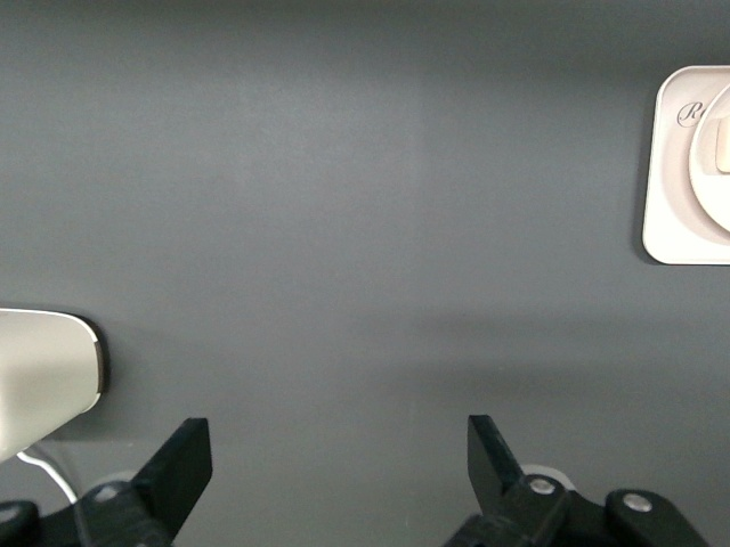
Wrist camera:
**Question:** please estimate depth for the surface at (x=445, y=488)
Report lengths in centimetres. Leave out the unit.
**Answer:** 58.5

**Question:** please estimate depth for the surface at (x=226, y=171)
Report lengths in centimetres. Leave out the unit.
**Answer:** 53.2

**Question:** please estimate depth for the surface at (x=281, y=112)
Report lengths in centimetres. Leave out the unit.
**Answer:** 51.8

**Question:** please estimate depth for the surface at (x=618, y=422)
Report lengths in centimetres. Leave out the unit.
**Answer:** 56.1

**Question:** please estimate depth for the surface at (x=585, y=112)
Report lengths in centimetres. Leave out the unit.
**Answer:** 50.4

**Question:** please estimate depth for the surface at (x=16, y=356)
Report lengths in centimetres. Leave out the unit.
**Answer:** 44.9

